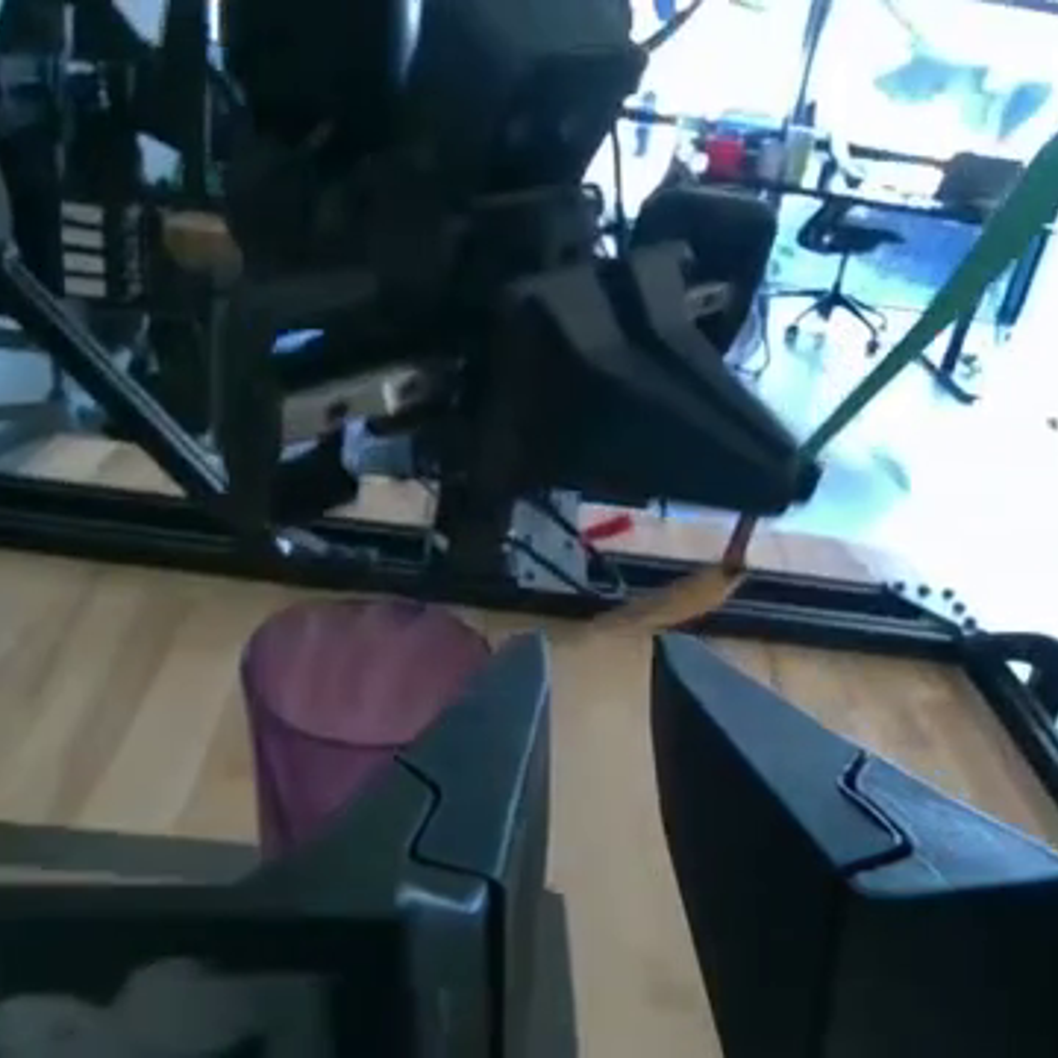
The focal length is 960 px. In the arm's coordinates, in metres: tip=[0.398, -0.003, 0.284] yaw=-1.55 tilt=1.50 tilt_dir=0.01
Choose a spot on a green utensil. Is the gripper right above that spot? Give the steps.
Green utensil: pixel (1053, 174)
Spot straight below the gripper: below the image
Gap right in the image ≈ 0.076 m
Gap up in the image ≈ 0.086 m
Image right, in the arm's axes = (cos(yaw), sin(yaw)) = (cos(-1.55), sin(-1.55)) = (0.021, -1.000)
Image up, in the arm's axes = (-sin(yaw), cos(yaw)) = (1.000, 0.021)
Move = gap right × image right + gap up × image up = 0.076 × (0.021, -1.000) + 0.086 × (1.000, 0.021) = (0.088, -0.074) m
Target = tip + move = (0.398, -0.003) + (0.088, -0.074) = (0.486, -0.077) m
Distance to move = √(0.088² + (-0.074)²) = 0.115 m
Lined up (within 0.02 m)? 0.115 ≥ 0.02, so no
